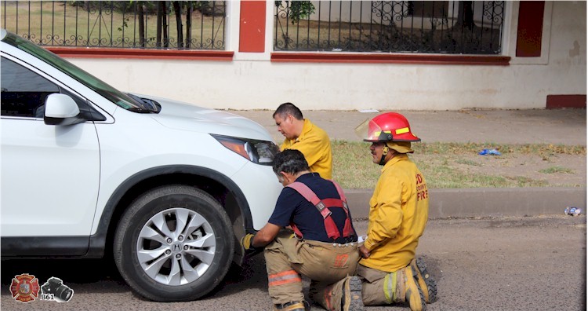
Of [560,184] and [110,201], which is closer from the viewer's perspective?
[110,201]

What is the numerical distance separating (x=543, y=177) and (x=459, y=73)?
4966mm

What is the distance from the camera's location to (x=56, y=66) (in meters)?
5.44

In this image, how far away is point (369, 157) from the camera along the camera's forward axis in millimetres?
9695

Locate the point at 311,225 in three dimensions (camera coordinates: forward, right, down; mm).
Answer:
(5227, 110, 439)

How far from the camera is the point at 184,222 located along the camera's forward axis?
5.36 m

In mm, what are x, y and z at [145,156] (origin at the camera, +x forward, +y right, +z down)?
(5258, -935, 7)

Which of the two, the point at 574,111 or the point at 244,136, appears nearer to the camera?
the point at 244,136

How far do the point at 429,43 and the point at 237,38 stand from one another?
127 inches

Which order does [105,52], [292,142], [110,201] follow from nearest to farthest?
[110,201] < [292,142] < [105,52]

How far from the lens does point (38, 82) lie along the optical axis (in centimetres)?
531

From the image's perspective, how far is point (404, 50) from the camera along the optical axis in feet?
45.0

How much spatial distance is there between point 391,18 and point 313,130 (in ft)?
25.9

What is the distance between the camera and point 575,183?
29.1 feet

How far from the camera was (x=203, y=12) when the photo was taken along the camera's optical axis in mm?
12898

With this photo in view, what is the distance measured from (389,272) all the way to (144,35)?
8.41 meters

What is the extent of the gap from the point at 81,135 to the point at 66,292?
1149 mm

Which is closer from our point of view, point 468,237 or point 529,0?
point 468,237

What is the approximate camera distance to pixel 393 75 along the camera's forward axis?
13.6m

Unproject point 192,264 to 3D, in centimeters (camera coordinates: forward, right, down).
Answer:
(551, -67, 72)

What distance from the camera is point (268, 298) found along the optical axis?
18.7 feet

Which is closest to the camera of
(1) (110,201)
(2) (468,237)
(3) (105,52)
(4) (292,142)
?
(1) (110,201)

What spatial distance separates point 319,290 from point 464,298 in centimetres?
106
